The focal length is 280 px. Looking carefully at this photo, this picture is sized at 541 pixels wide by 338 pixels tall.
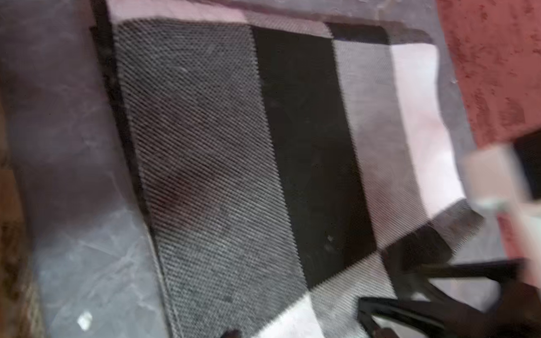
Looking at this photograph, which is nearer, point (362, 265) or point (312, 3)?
point (362, 265)

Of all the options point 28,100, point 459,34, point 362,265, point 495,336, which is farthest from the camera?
point 459,34

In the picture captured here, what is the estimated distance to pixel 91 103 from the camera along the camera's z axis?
167 mm

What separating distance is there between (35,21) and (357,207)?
0.733 ft

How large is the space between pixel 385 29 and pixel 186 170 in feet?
0.745

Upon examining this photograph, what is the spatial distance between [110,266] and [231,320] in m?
0.072

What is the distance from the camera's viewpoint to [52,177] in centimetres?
15.4

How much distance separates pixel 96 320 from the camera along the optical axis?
0.152 m

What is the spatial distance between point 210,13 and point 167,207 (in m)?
0.115

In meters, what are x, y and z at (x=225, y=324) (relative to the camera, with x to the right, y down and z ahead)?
(-0.025, 0.087, 0.166)

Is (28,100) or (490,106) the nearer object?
(28,100)

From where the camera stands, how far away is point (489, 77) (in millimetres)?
387

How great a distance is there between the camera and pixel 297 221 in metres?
0.199

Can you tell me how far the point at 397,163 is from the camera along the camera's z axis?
10.06 inches

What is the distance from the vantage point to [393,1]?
31.7cm

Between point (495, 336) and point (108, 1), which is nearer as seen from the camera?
point (495, 336)

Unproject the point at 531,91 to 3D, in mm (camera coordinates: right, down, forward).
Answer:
(365, -102, 347)

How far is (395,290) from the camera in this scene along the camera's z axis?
224 mm

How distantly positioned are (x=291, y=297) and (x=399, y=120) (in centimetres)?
18.7

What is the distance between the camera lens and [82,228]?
156 millimetres

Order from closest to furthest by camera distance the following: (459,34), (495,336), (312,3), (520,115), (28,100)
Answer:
(495,336) < (28,100) < (312,3) < (520,115) < (459,34)

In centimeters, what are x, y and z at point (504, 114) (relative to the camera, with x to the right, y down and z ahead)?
(35.6, -7.7, 38.2)

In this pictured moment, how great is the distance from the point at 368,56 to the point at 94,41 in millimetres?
203
